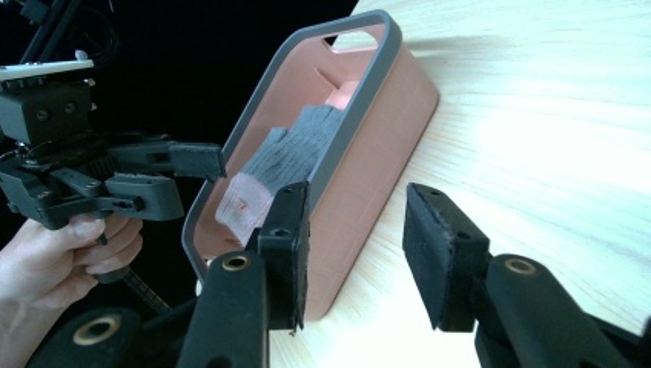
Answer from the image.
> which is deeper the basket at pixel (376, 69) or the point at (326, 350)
the point at (326, 350)
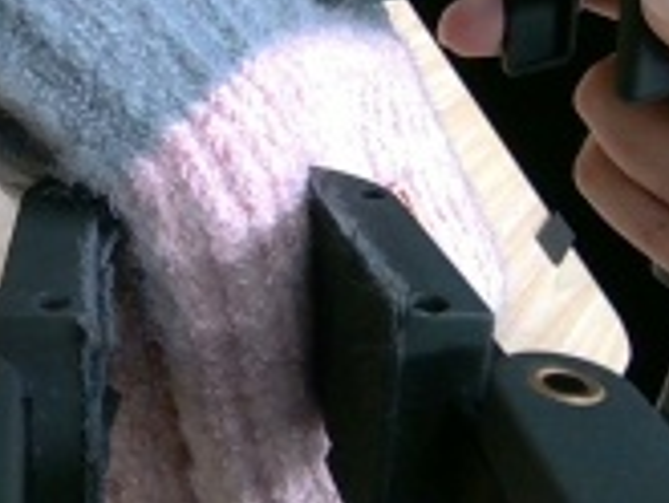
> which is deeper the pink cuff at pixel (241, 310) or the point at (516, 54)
the point at (516, 54)
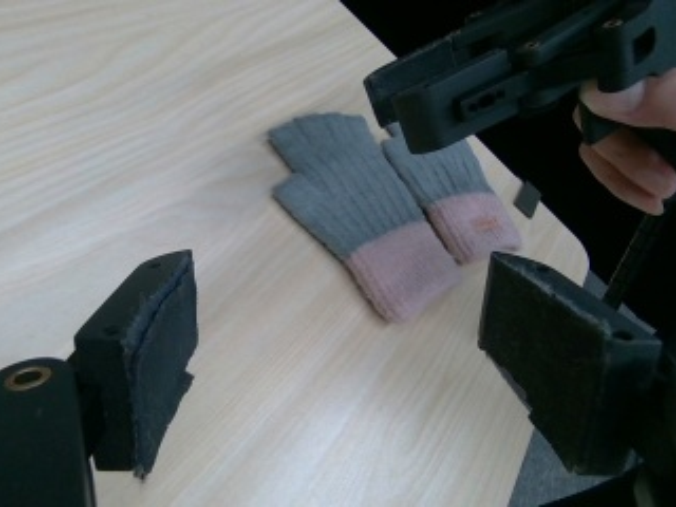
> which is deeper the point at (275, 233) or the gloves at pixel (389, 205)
the gloves at pixel (389, 205)
